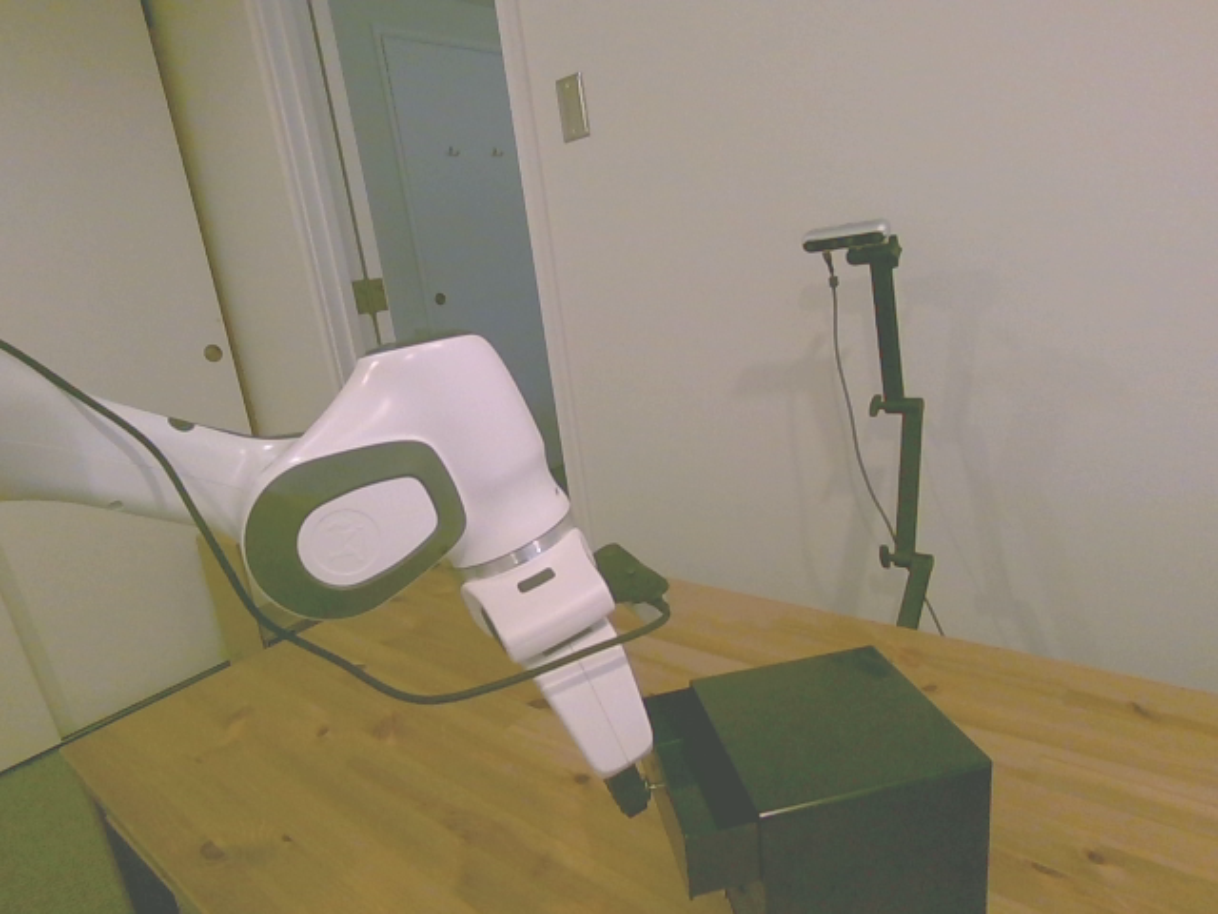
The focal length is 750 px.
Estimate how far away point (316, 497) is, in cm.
36.4
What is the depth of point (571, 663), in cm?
39.7
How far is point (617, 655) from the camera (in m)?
0.400
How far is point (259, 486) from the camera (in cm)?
38.0
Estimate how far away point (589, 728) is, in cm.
39.5
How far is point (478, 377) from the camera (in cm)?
41.4
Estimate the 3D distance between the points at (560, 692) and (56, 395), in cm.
31.1
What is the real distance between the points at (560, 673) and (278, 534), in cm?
15.8
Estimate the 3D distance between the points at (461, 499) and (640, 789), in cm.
24.5
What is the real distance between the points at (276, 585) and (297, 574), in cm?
1.4
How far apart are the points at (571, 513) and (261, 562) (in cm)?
17.3
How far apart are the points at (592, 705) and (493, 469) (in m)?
0.137
